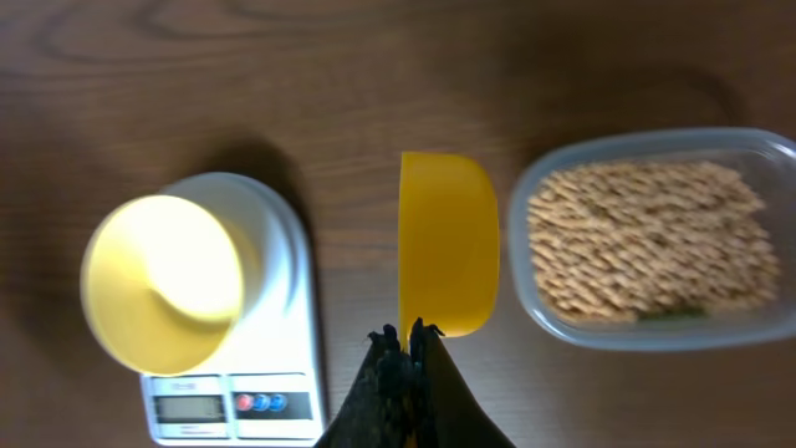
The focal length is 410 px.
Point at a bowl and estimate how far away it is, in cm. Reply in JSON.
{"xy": [753, 151], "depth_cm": 21.9}
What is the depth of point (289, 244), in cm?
30.3
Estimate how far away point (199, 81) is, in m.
0.358
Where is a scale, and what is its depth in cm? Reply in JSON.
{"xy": [246, 400], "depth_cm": 32.1}
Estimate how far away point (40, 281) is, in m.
0.381
